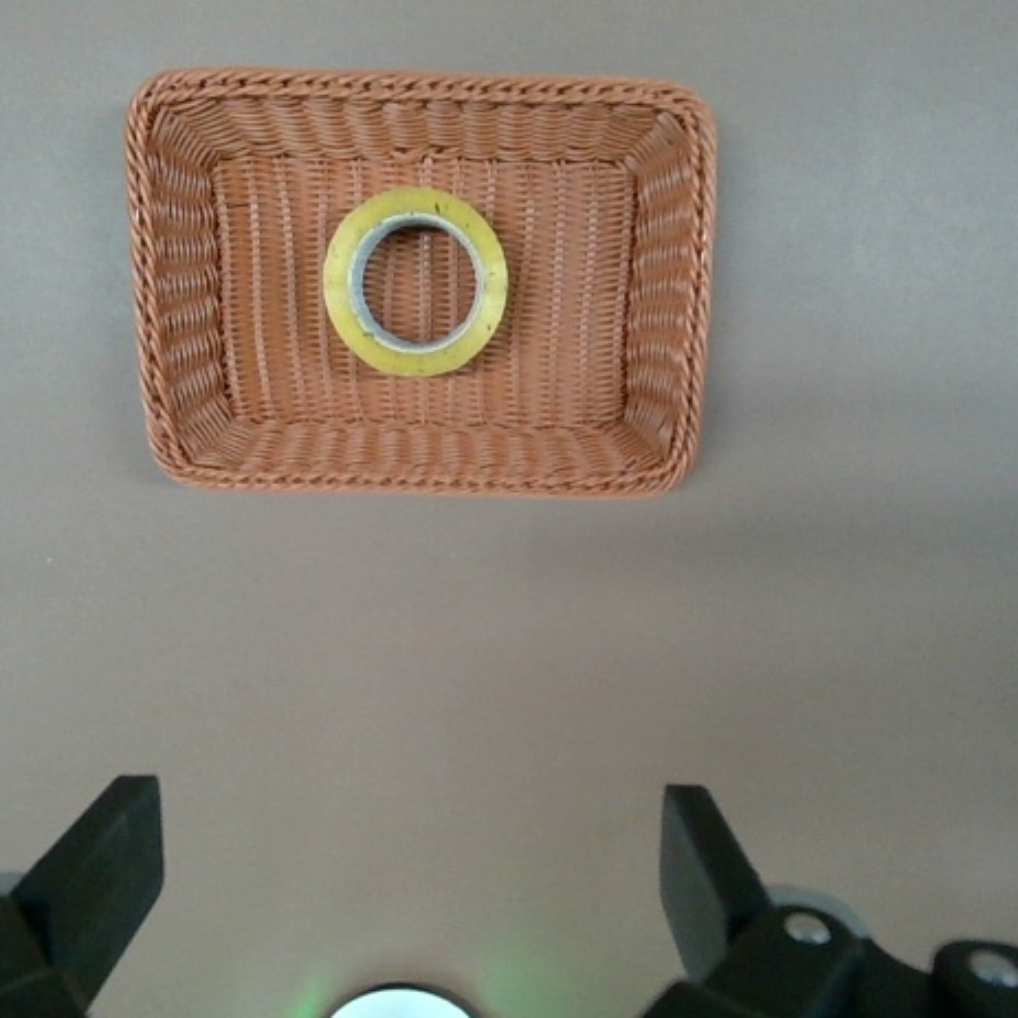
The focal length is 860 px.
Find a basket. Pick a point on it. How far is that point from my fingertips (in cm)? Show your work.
Where the fingertips would meet: pixel (412, 830), depth ≈ 16.4 cm
Basket: pixel (680, 280), depth ≈ 52.4 cm
Ahead = object depth - fingertip depth = 52.4 - 16.4 = 36.0 cm
Right of the fingertips ≈ 14.2 cm
Down from the fingertips ≈ -20.3 cm
Total distance = √(ahead² + right² + down²) = √(36.0² + 14.2² + (-20.3)²) = 43.7 cm
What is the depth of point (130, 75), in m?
0.541
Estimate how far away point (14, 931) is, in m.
0.108
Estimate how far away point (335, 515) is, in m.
0.607
